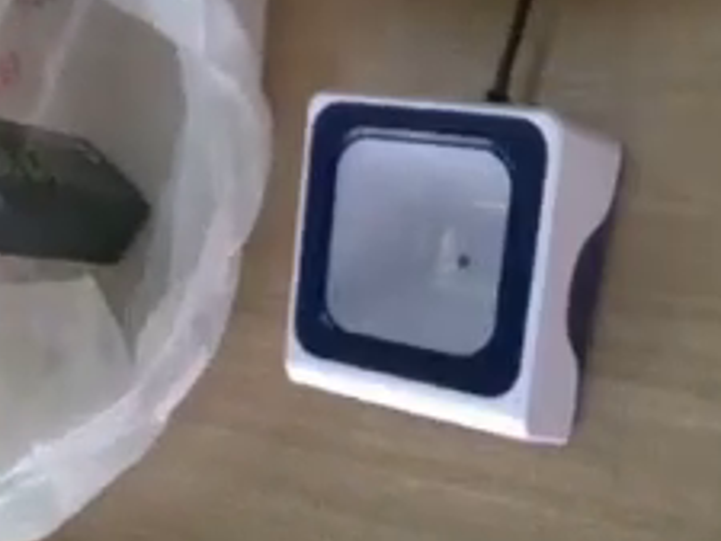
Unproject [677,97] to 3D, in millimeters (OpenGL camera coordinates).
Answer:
(110, 60, -374)

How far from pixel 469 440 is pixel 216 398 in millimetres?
117

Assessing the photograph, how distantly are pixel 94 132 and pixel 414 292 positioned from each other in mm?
217

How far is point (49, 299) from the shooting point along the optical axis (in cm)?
49.4

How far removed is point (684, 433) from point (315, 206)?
0.485 feet

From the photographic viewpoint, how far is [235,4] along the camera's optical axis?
1.448ft

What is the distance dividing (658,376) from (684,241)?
0.155 feet

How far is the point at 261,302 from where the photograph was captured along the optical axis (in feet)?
1.465

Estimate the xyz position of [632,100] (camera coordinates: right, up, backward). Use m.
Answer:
(0.097, 0.060, -0.381)

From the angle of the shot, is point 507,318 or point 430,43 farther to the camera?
point 430,43

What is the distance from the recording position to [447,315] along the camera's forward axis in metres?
0.344

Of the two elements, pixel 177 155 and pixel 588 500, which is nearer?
pixel 588 500

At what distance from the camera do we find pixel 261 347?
444 mm

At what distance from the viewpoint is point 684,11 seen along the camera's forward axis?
1.232 ft

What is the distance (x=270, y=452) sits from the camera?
436 millimetres

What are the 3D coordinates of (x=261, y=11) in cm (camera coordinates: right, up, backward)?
(-4.4, 11.2, -45.4)

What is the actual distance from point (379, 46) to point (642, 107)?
0.111 m

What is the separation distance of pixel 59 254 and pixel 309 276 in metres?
0.141

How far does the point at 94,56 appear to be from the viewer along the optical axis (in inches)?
19.66

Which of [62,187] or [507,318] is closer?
[507,318]

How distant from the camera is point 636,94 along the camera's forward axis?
1.249ft
